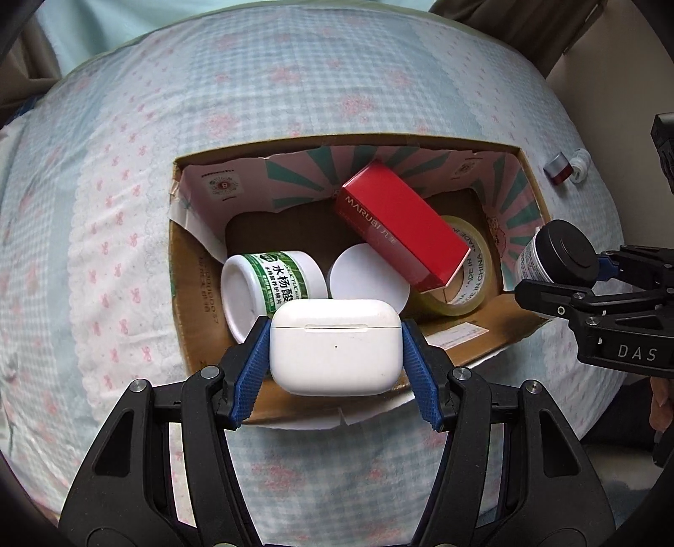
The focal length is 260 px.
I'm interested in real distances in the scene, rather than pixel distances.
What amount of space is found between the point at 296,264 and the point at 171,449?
25.0cm

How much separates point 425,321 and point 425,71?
39.4 centimetres

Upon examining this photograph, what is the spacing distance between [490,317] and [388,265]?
10.9 cm

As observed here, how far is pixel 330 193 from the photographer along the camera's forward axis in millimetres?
239

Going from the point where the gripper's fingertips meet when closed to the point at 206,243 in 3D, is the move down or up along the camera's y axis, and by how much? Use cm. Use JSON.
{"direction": "up", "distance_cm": 4.6}

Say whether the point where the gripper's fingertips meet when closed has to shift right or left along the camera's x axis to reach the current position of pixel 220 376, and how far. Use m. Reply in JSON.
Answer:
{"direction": "left", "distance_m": 0.038}

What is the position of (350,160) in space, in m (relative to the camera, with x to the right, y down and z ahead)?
(0.011, -0.076, 0.194)

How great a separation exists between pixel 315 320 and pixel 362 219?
0.105 m

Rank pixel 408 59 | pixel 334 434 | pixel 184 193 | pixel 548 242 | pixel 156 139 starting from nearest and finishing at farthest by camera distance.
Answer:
pixel 548 242 → pixel 184 193 → pixel 334 434 → pixel 156 139 → pixel 408 59

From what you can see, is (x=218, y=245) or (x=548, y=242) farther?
(x=218, y=245)

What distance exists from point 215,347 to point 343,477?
0.630 ft

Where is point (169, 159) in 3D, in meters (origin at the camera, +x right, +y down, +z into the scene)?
(-0.196, -0.116, 0.243)

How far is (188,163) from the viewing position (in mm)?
150

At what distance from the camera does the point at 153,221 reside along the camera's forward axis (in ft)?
0.740

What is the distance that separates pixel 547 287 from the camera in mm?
109

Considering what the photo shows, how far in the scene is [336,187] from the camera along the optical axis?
22.9 cm

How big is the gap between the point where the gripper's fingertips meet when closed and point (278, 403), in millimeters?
66

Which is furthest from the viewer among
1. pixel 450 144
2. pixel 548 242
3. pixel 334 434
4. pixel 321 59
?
pixel 321 59

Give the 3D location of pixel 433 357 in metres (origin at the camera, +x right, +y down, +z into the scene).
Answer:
(0.035, 0.036, 0.085)

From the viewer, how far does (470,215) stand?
0.279 metres

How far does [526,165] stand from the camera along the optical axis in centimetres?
20.0

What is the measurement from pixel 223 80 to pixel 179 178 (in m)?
0.241

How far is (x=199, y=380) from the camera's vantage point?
68 millimetres

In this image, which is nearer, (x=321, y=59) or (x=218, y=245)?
(x=218, y=245)

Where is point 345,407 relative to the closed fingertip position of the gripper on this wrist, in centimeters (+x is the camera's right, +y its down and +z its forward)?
(0.5, 5.7, 1.0)

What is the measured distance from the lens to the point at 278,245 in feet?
0.781

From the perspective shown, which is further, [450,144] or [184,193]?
[450,144]
